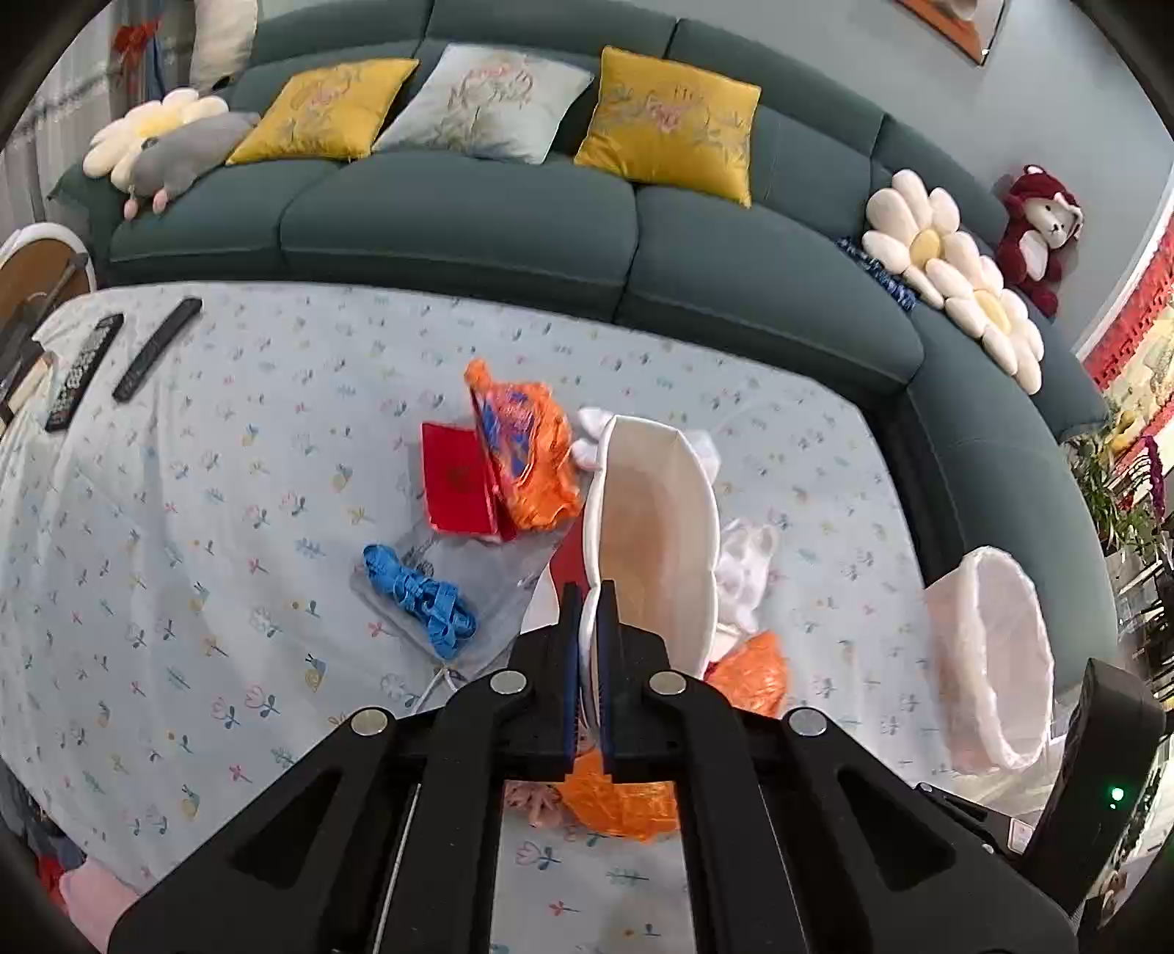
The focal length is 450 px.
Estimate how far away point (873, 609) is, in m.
0.314
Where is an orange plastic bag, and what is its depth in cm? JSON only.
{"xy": [752, 677], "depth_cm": 21.5}
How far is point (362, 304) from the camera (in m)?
0.392
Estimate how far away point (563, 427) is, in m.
0.332
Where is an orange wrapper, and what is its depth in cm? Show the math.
Pixel: (523, 428)
Edges: (508, 383), (556, 525)
Size in the image = √((556 − 508)² + (525 − 383)²) = 150 px
True size ≈ 9.7 cm
Distance from the camera = focal length × true size / size in the image = 450 × 9.7 / 150 = 29.1 cm
